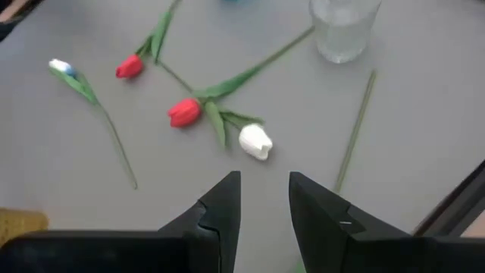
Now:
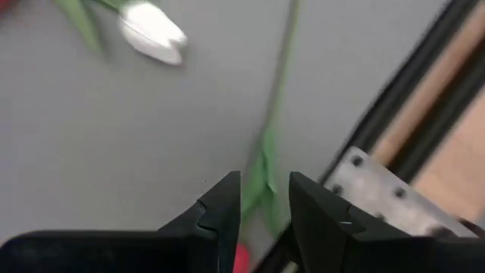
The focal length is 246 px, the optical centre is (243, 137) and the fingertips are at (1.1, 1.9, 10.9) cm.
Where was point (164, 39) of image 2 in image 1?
[260, 145]
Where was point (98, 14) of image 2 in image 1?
[229, 131]
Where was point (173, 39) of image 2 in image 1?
[265, 145]
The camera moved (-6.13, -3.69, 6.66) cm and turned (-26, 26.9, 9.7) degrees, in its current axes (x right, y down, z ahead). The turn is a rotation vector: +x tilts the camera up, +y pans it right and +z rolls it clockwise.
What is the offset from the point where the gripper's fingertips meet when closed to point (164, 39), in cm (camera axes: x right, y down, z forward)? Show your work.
In image 1: (260, 145)
Lens distortion: small
Corrected for the turn = (260, 145) rotated by (26, -26.9, -9.7) degrees = (123, 28)
Disparity in x = 123 − 164 = -41 px
Pixels from centre = 123 − 243 = -120 px
Depth = (focal length × move right − pixels from centre × move ahead) / disparity = (246 × (-6.13) − (-120) × 6.66) / (-41) = (-1507.98 − (-799.2)) / (-41) = -708.78 / (-41) = 17.3 cm
Right of the camera ≈ -5.7 cm
Down from the camera ≈ -7.0 cm
From the fingertips = (right, down, depth) − fingertips = (-5.7, -7.0, 17.3) − (1.1, 1.9, 10.9) = (-6.8, -8.9, 6.4) cm
Between the fingers? no
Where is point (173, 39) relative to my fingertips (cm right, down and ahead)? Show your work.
In image 1: (265, 145)
Lens distortion: small
Corrected for the turn = (265, 145) rotated by (26, -26.9, -9.7) degrees = (129, 28)
Disparity in x = 129 − 173 = -44 px
Pixels from centre = 129 − 243 = -114 px
Depth = (focal length × move right − pixels from centre × move ahead) / disparity = (246 × (-6.13) − (-114) × 6.66) / (-44) = (-1507.98 − (-759.24)) / (-44) = -748.74 / (-44) = 17.0 cm
Right of the camera ≈ -5.0 cm
Down from the camera ≈ -6.9 cm
From the fingertips = (right, down, depth) − fingertips = (-5.0, -6.9, 17.0) − (1.1, 1.9, 10.9) = (-6.1, -8.8, 6.1) cm
Between the fingers? no
